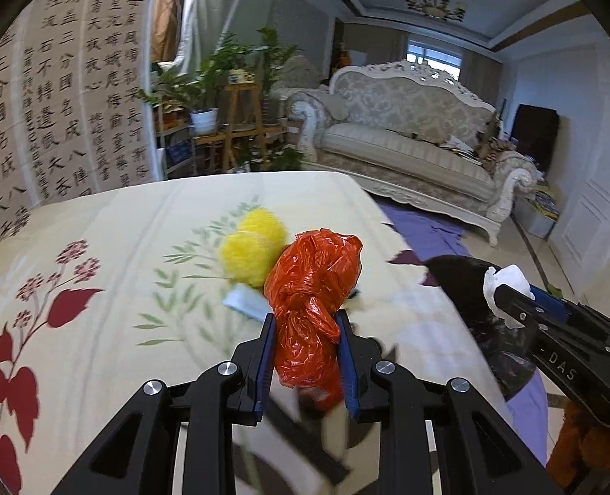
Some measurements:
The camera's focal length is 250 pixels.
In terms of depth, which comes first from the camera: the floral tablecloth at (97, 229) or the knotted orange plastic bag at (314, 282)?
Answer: the knotted orange plastic bag
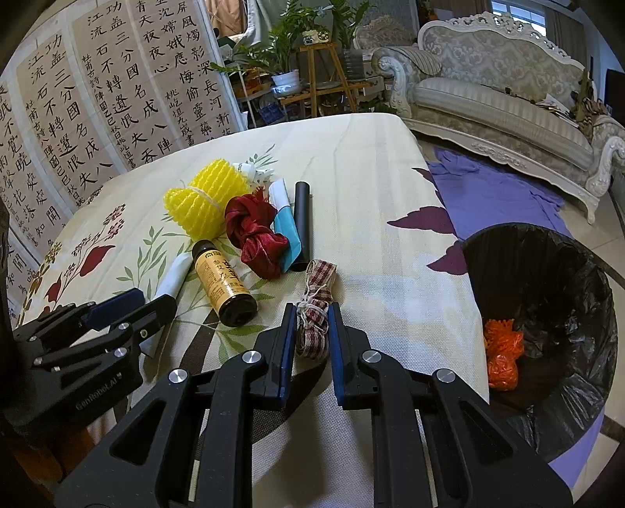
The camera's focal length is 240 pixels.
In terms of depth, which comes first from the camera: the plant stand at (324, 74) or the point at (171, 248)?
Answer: the point at (171, 248)
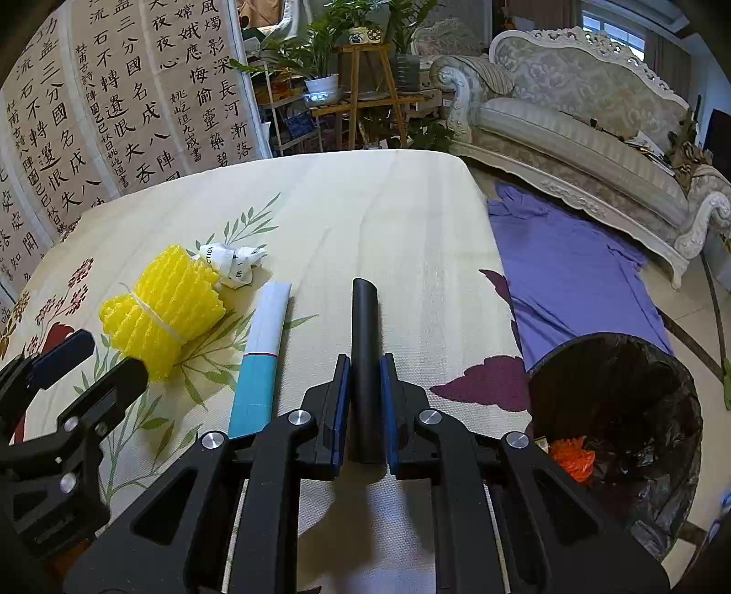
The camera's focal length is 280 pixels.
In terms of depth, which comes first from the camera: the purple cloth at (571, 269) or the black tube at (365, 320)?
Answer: the black tube
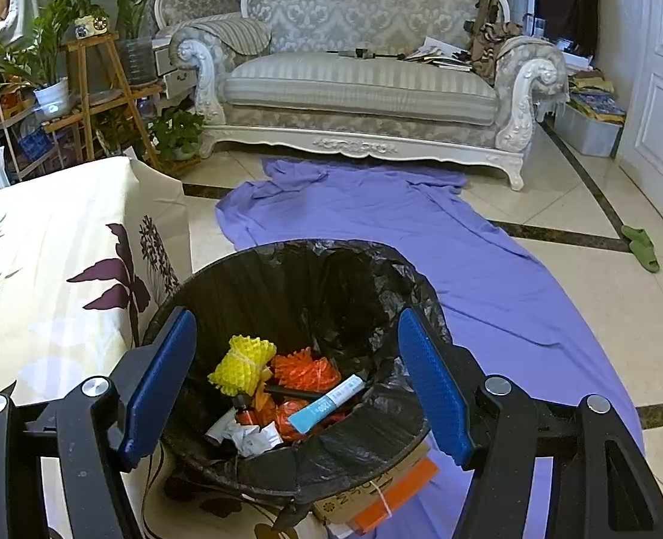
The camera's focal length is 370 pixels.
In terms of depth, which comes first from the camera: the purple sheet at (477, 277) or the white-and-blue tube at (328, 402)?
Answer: the white-and-blue tube
